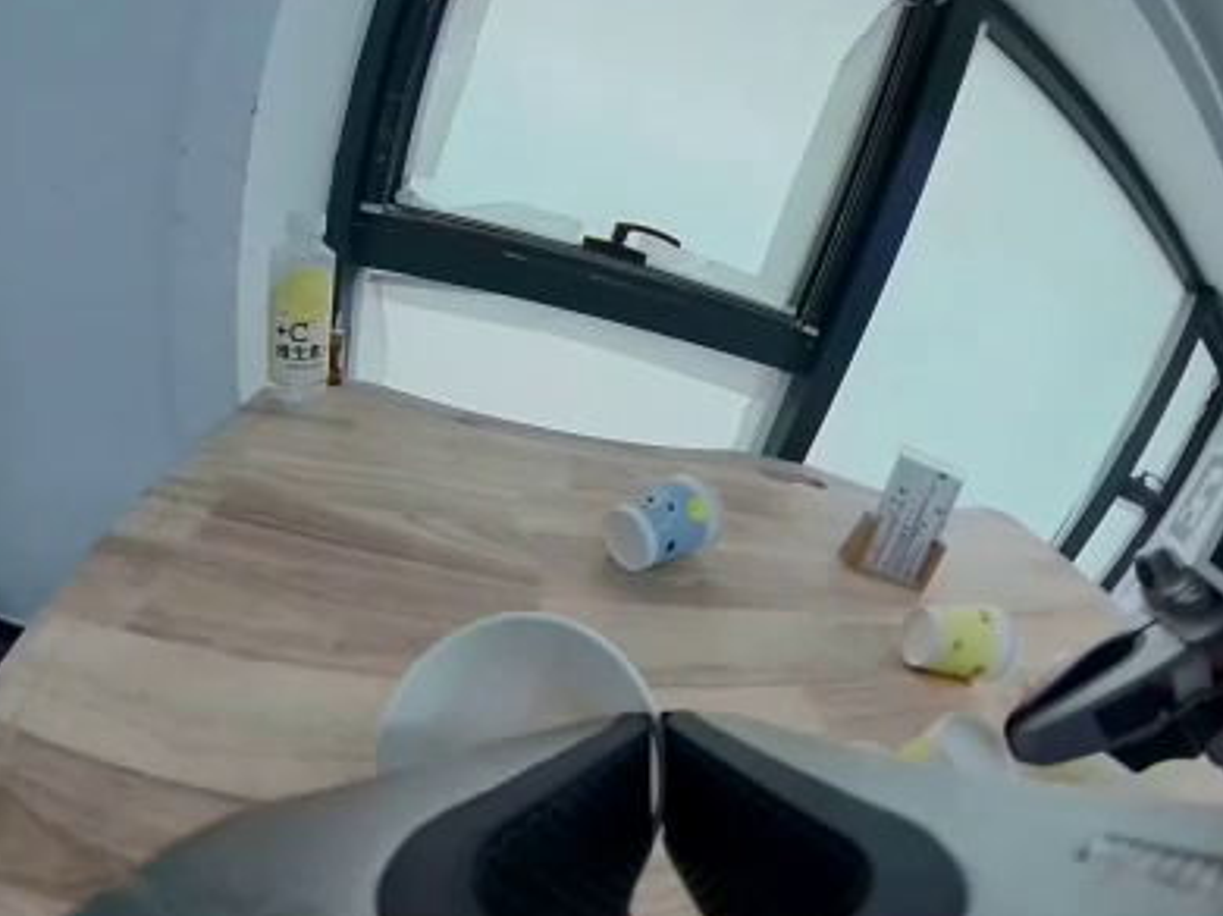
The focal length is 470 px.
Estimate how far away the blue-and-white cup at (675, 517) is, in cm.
39.9
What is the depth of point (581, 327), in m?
0.849
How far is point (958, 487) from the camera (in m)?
0.473
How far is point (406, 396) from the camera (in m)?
0.533
